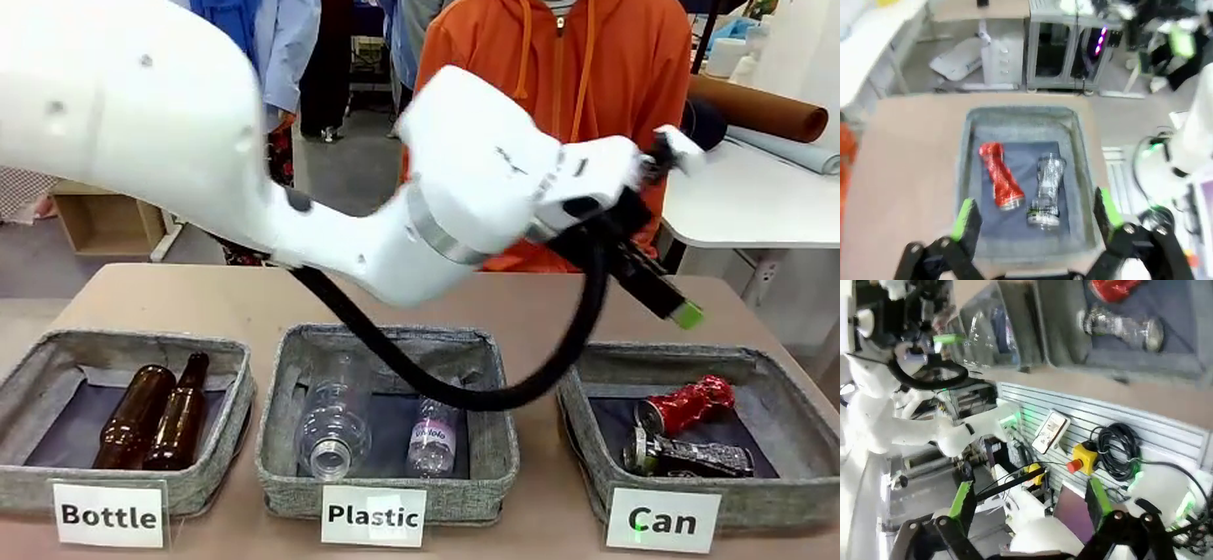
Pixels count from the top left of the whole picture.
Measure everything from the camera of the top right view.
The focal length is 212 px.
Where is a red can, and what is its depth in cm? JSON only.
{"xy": [1000, 175], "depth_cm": 36.3}
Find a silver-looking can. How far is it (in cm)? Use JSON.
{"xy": [1048, 187], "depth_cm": 36.9}
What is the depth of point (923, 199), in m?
0.373
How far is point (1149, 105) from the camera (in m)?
1.767
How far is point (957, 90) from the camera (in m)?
1.670
